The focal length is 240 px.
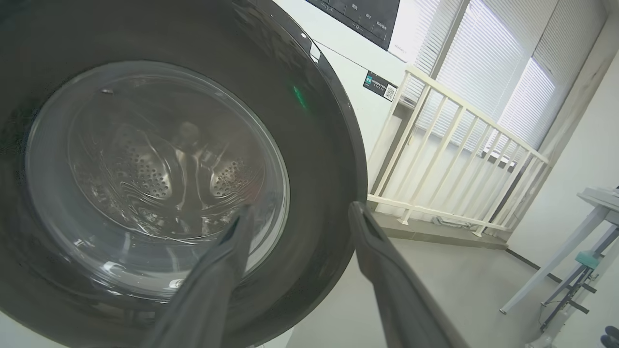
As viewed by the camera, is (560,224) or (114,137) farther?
(560,224)

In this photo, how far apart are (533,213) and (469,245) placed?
111.2 cm

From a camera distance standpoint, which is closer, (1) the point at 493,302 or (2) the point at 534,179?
(1) the point at 493,302

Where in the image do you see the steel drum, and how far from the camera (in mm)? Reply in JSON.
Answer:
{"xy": [144, 169], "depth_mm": 339}

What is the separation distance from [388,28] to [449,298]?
1.40m

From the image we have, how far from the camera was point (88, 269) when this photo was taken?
0.31 metres

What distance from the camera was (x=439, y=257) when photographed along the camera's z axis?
1.76 metres

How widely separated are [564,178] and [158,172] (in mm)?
3659

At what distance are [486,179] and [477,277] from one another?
1.06 m

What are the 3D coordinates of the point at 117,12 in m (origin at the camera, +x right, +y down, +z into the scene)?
(-0.177, -0.161, 0.202)

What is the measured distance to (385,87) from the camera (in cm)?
38.8

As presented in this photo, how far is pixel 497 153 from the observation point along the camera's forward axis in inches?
87.17

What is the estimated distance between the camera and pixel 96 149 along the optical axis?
0.30 m

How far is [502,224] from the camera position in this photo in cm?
272.1

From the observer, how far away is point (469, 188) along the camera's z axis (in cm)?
219.1

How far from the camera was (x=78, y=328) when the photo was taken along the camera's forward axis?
30.1cm

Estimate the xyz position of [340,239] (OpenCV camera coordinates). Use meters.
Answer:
(0.039, 0.068, 0.312)

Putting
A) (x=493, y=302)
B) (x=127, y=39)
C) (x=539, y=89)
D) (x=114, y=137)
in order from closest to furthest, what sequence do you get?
(x=127, y=39) < (x=114, y=137) < (x=493, y=302) < (x=539, y=89)
